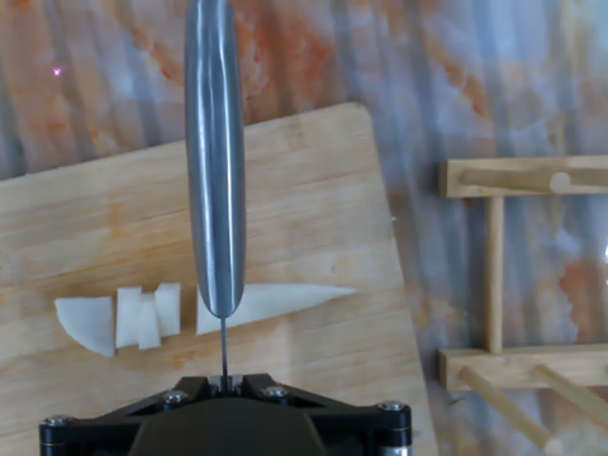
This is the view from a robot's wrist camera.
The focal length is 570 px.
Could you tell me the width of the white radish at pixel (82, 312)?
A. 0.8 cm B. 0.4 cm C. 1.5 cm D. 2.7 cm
D
